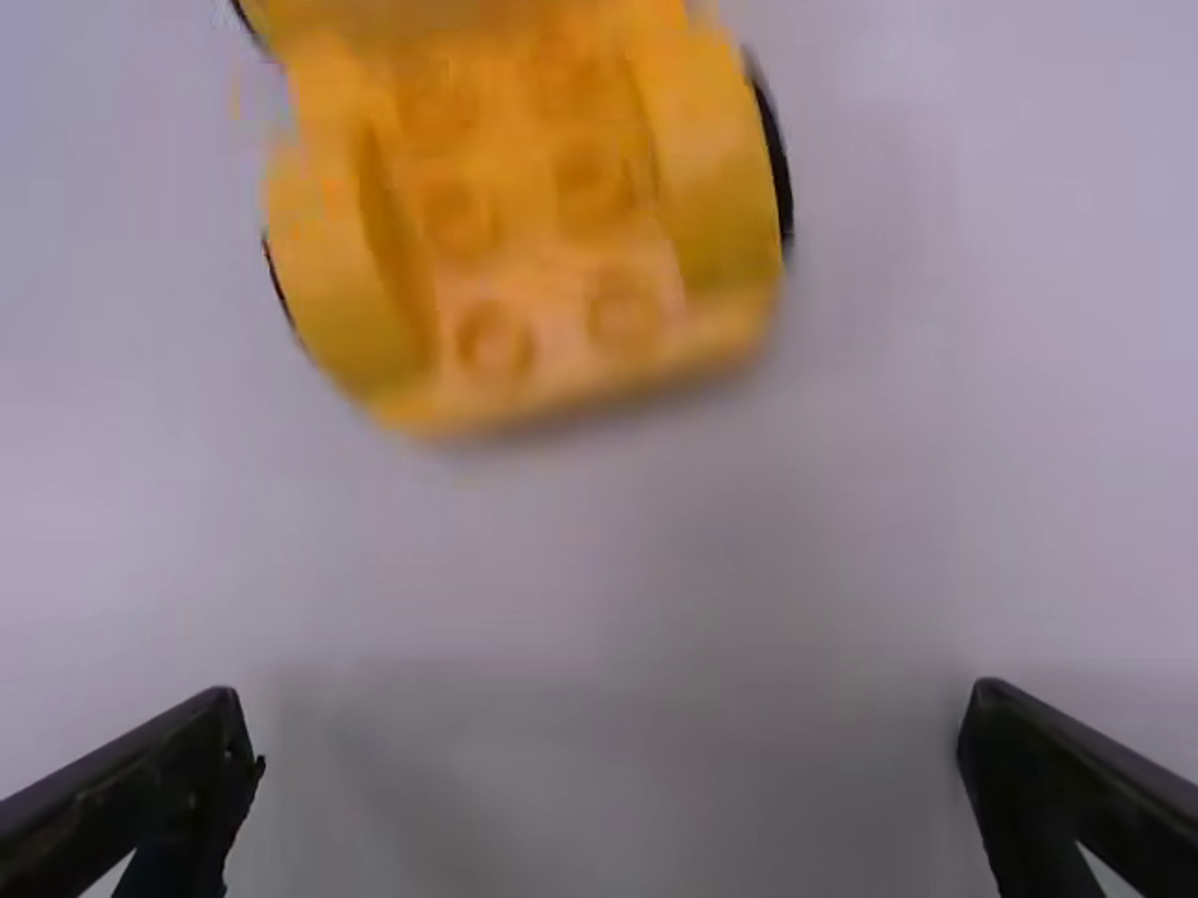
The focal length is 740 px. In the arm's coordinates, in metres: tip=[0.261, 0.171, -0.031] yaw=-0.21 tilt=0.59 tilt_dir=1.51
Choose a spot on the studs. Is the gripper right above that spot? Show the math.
Studs: at (622, 311)
Going straight down, the gripper lands at: (613, 710)
Error right in the picture ~ 0.003 m
Error up in the picture ~ 0.051 m
Picture right, in the arm's axes = (cos(yaw), sin(yaw)) = (cos(-0.21), sin(-0.21)) = (0.978, -0.208)
Picture up, in the arm's axes = (-sin(yaw), cos(yaw)) = (0.208, 0.978)
Move = error right * picture right + error up * picture up = 0.003 * (0.978, -0.208) + 0.051 * (0.208, 0.978) = (0.014, 0.049) m
Target = tip + move = (0.261, 0.171) + (0.014, 0.049) = (0.275, 0.220) m
Distance to move = sqrt(0.014**2 + 0.049**2) = 0.051 m
Lined up (within 0.02 m)? 0.051 >= 0.02, so no
